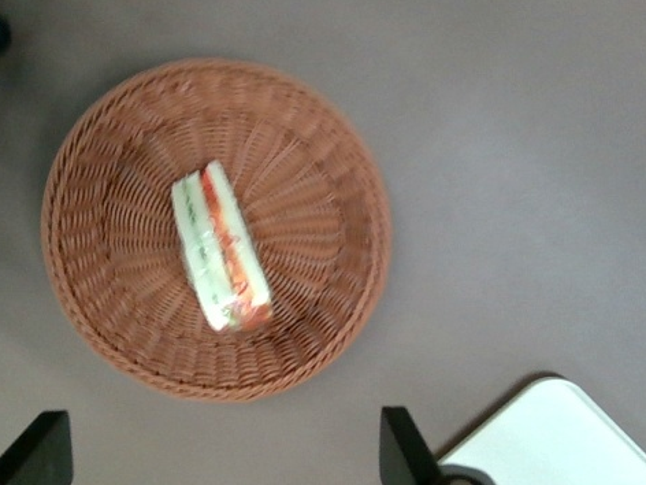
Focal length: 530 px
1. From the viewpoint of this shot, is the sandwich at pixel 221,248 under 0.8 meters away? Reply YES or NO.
YES
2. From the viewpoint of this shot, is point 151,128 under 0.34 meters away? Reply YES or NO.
NO
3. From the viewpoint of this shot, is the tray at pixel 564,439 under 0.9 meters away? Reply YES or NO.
YES
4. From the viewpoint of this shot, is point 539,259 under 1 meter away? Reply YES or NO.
YES
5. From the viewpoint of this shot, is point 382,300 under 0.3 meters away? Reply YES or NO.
NO
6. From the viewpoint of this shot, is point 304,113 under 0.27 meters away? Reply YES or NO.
NO
